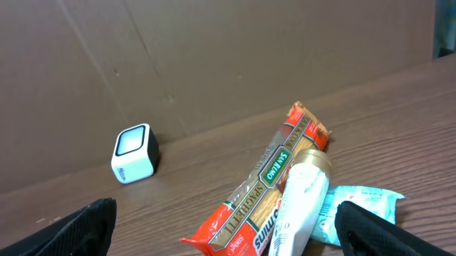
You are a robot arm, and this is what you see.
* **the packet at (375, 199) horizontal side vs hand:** right
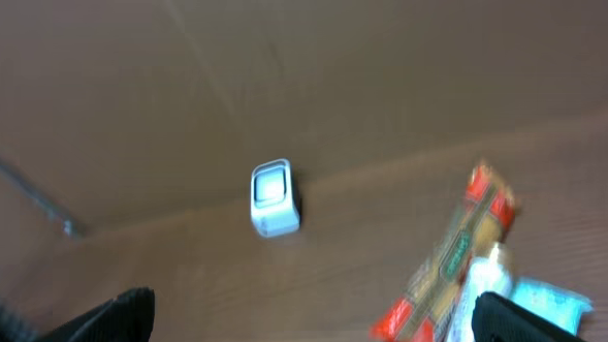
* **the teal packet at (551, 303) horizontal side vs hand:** right
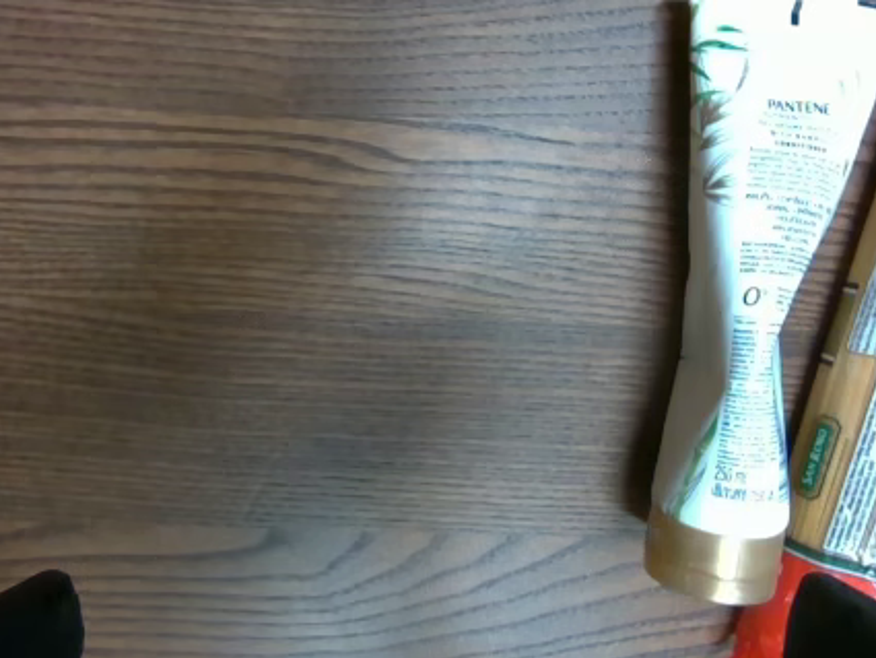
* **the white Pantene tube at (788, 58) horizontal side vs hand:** right
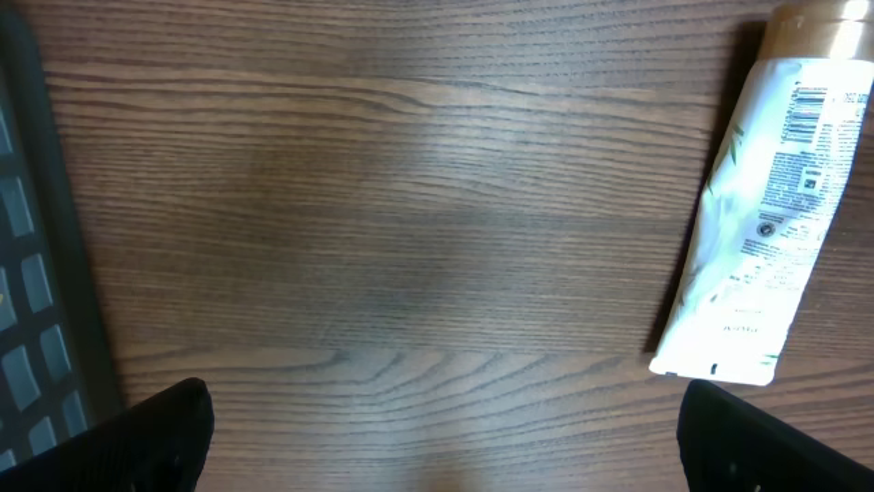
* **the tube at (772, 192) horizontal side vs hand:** right
